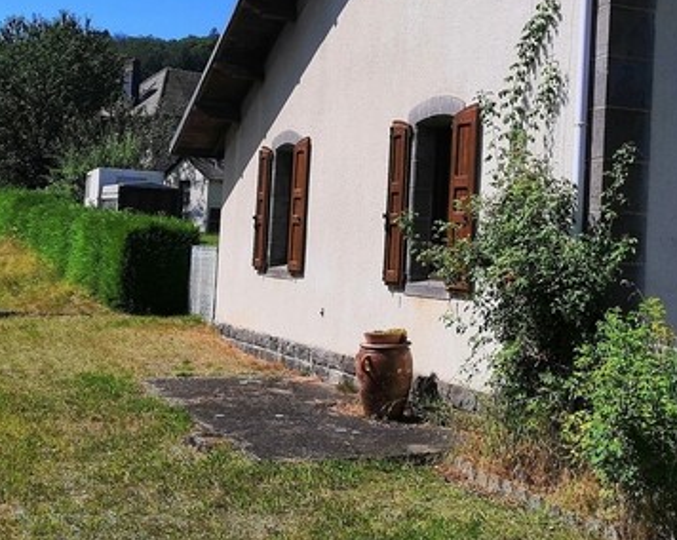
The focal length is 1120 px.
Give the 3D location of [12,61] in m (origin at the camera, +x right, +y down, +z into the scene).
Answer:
(-12.45, -8.03, 43.97)

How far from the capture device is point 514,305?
7.30 m

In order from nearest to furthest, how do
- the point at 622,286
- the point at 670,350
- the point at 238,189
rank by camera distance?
the point at 670,350 → the point at 622,286 → the point at 238,189

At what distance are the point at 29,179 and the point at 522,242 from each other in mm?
40516

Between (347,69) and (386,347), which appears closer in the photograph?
(386,347)

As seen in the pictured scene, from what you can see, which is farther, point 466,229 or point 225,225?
point 225,225

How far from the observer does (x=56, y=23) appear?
4494cm

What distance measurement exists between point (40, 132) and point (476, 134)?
125ft

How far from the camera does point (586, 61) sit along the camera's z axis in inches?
285

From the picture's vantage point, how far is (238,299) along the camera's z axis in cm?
1561

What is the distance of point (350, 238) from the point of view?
11.6 metres

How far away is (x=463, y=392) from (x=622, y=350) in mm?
3380

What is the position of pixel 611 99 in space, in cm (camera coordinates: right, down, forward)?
(175, -109, 702)

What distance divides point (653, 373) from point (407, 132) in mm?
5212

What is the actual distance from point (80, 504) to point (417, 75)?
5.20m

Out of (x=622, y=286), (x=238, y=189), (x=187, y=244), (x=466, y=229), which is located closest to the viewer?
(x=622, y=286)

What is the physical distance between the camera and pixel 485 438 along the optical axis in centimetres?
747

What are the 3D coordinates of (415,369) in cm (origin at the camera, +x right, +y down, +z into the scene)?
(67, 86, 978)

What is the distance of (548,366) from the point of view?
7.21m

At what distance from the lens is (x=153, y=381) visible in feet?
38.3

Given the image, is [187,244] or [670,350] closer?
[670,350]

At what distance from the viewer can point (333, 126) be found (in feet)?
40.3

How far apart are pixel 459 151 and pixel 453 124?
34cm
